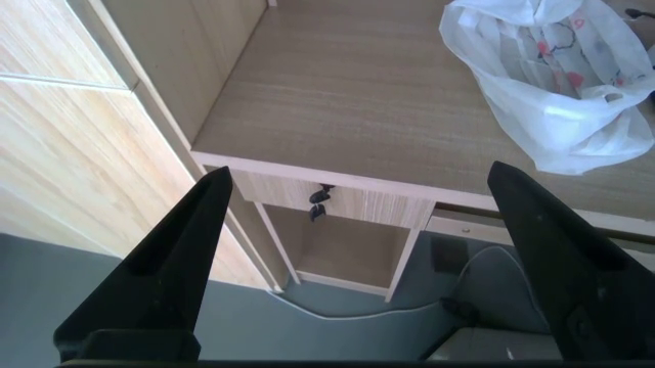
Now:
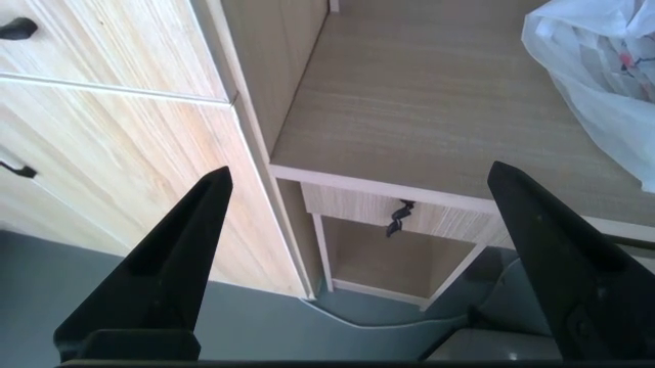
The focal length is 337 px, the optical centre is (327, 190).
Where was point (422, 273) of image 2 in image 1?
[384, 264]
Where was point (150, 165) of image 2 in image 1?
[82, 154]
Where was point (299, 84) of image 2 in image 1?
[229, 75]
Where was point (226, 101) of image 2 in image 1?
[126, 88]
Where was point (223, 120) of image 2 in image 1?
[130, 106]
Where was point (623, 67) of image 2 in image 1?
[540, 55]
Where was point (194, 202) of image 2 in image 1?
on the gripper
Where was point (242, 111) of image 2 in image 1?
[147, 98]
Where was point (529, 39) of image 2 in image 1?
[449, 29]
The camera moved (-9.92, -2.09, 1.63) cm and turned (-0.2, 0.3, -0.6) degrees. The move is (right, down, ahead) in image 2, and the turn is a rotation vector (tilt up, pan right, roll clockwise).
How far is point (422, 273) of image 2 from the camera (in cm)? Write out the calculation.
Match in image 1: (384, 264)
Lens distortion: small
Corrected for the turn = (384, 264) rotated by (0.2, -0.3, 0.6) degrees = (381, 263)
Disparity in x = 381 − 422 = -41 px
Pixels from centre = 381 − 327 = 54 px
Depth = (focal length × move right − pixels from centre × move ahead) ÷ disparity = (337 × (-9.92) − 54 × 1.63) ÷ (-41) = (-3343.04 − 88.02) ÷ (-41) = -3431.06 ÷ (-41) = 83.7 cm
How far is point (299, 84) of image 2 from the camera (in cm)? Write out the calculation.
Match in image 1: (229, 75)
Lens distortion: small
Corrected for the turn = (229, 75) rotated by (0.2, -0.3, 0.6) degrees = (228, 72)
Disparity in x = 228 − 299 = -71 px
Pixels from centre = 228 − 327 = -99 px
Depth = (focal length × move right − pixels from centre × move ahead) ÷ disparity = (337 × (-9.92) − (-99) × 1.63) ÷ (-71) = (-3343.04 − (-161.37)) ÷ (-71) = -3181.67 ÷ (-71) = 44.8 cm
